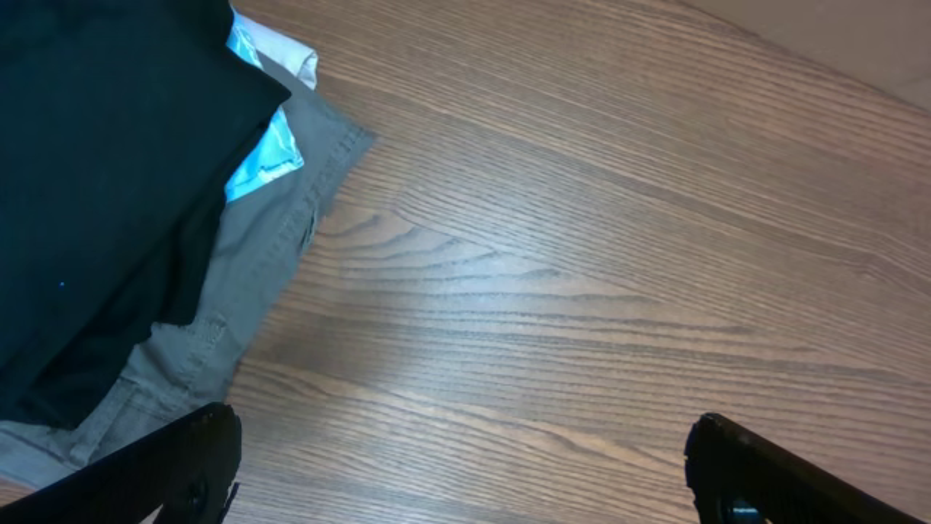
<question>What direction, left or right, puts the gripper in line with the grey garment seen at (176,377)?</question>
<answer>left</answer>
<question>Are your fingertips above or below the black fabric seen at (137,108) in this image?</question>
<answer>below</answer>
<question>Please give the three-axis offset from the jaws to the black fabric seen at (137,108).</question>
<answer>5.8 inches left, 1.7 inches up, 5.8 inches forward</answer>
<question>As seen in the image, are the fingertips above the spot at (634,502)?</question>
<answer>yes</answer>
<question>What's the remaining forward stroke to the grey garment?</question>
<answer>5.3 inches</answer>
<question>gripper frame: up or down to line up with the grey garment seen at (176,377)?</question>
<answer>down</answer>
